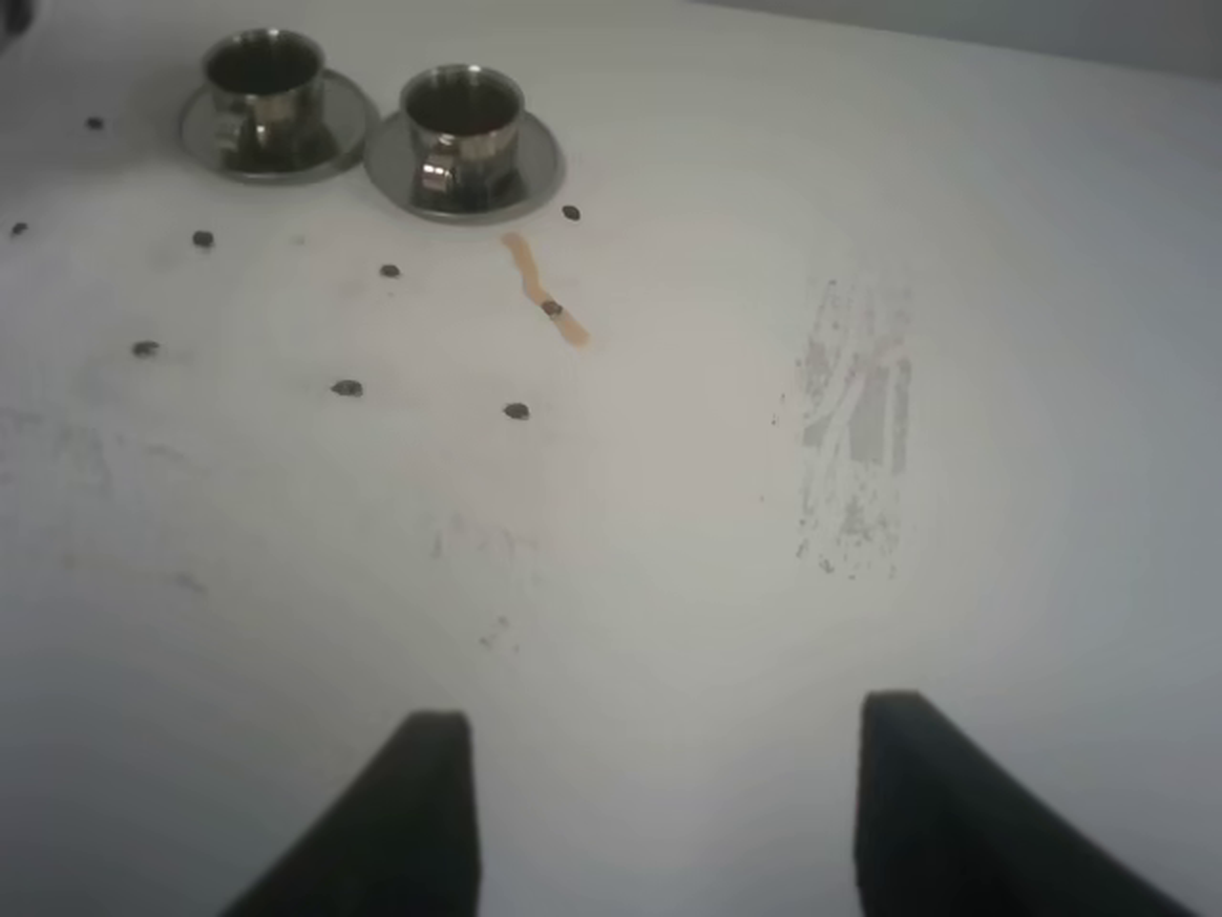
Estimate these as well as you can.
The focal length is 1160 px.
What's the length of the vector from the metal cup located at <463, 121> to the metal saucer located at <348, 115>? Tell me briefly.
Somewhere around 65 mm.
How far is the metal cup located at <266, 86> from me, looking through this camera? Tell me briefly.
The camera is 583 mm from the metal cup located at <266, 86>.
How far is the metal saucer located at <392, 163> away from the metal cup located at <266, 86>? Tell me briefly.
Close to 72 mm.
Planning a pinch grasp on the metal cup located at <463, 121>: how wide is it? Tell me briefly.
Looks like 51 mm.
